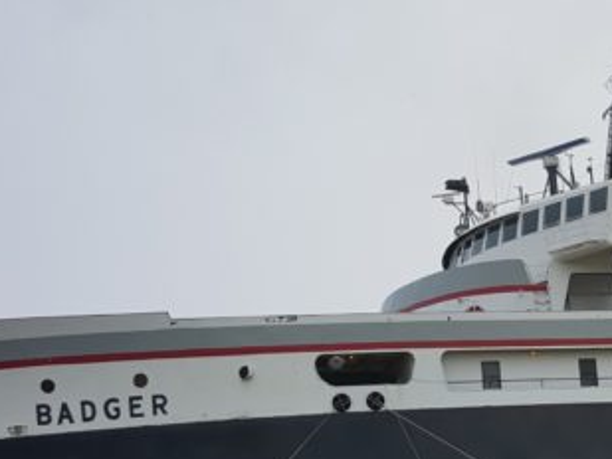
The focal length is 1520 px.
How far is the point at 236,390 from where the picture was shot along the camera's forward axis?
106 ft

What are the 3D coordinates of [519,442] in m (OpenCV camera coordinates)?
(4.70, 4.70, 33.18)

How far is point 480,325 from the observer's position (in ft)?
111

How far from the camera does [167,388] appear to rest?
31918 millimetres

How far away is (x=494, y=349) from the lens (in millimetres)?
33746

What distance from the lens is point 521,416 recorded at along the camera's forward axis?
1312 inches

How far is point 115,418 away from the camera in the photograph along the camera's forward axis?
31.6 m

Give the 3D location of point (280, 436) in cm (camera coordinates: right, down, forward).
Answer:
(-53, 434, 3206)

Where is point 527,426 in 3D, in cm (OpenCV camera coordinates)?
(490, 437, 3333)

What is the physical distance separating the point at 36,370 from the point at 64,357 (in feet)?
1.98

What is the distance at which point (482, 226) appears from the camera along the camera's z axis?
41279 mm

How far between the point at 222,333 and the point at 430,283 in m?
8.95

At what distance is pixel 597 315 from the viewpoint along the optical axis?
3480 cm

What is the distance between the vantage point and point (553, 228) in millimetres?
37783

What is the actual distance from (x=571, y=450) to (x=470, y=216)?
1177cm
